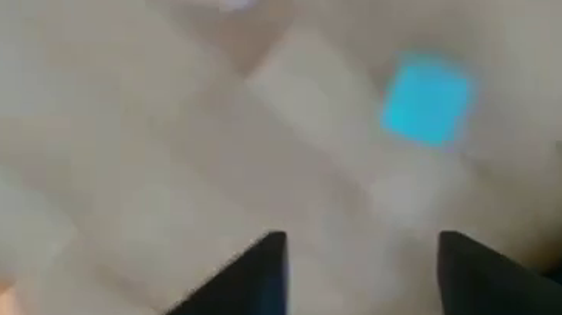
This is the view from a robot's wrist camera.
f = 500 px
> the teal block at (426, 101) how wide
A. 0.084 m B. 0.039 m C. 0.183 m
B.
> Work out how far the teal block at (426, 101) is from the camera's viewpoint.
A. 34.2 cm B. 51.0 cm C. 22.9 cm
C.
